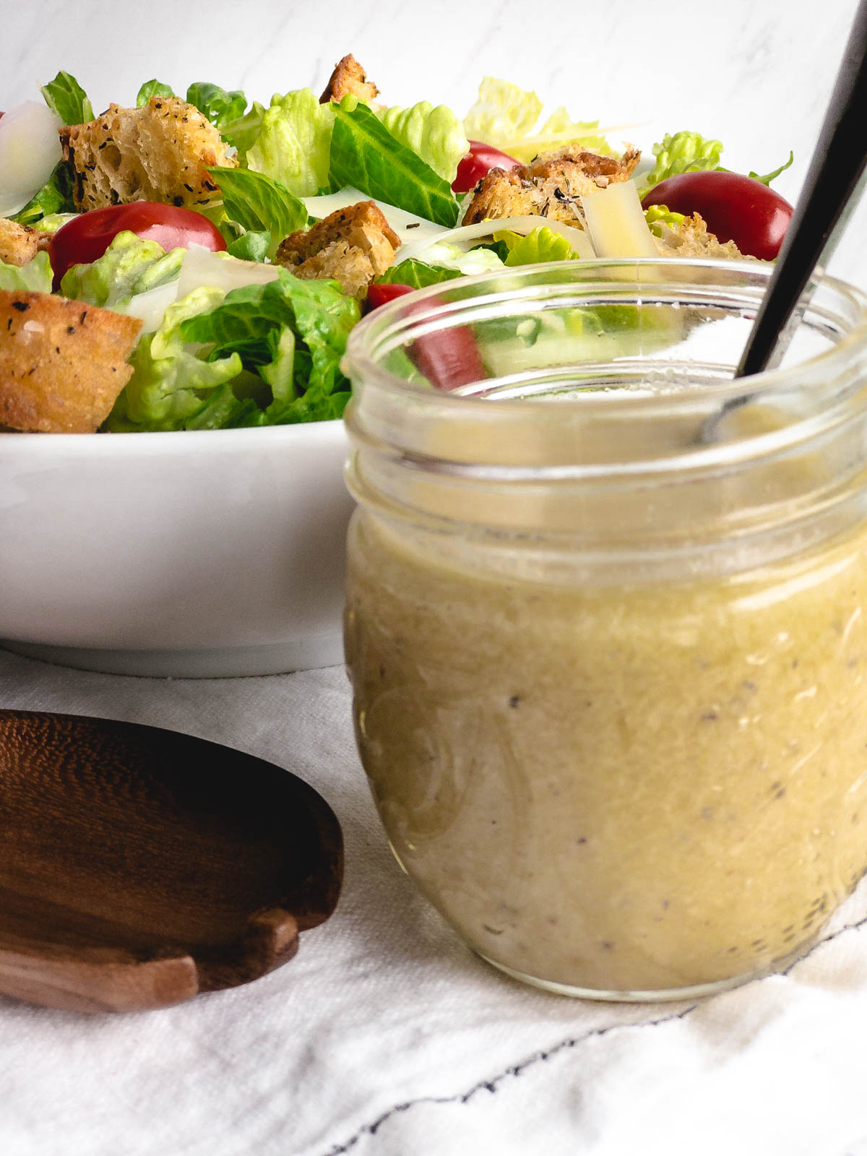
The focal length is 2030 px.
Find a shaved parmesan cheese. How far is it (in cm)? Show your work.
Position in the image: (504, 225)
Endpoints: (398, 252), (583, 231)
Apparent size = √((583 - 398)² + (252 - 231)²) = 186 px
Actual size ≈ 3.6 cm
Depth = focal length × actual size / apparent size = 2030 × 3.6 / 186 = 39.3 cm
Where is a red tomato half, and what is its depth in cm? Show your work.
Position in the image: (132, 220)
Endpoints: (51, 243), (213, 225)
Apparent size = √((213 - 51)² + (243 - 225)²) = 163 px
Actual size ≈ 3.2 cm
Depth = focal length × actual size / apparent size = 2030 × 3.2 / 163 = 39.9 cm
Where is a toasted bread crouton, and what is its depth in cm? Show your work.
Position in the image: (547, 185)
Endpoints: (466, 211), (637, 162)
Apparent size = √((637 - 466)² + (211 - 162)²) = 178 px
Actual size ≈ 3.8 cm
Depth = focal length × actual size / apparent size = 2030 × 3.8 / 178 = 43.3 cm
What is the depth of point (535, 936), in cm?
28.4
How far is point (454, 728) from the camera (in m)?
0.28
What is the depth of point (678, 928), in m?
0.28
